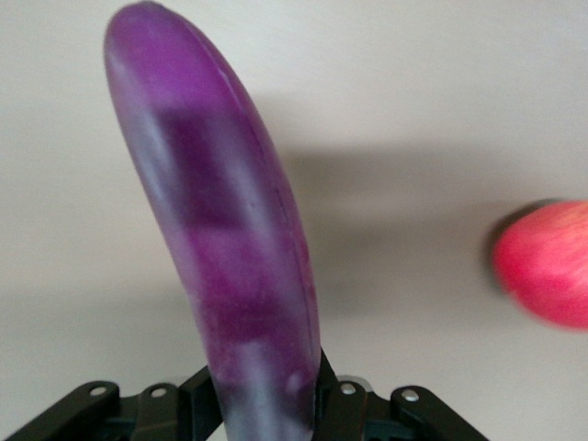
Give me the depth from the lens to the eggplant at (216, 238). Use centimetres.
8.0

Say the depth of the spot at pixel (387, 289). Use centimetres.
25.4

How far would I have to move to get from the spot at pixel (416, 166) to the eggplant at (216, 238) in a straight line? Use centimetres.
17.9

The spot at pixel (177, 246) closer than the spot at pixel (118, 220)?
Yes.

